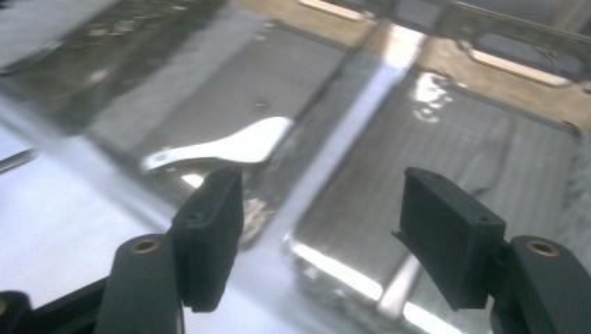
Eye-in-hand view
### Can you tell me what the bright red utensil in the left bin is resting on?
The utensil in the left bin is white, not bright red, and it is resting on the bottom of the bin.

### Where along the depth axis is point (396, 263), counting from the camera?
8.6 inches

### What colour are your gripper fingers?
Black

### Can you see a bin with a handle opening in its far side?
Yes

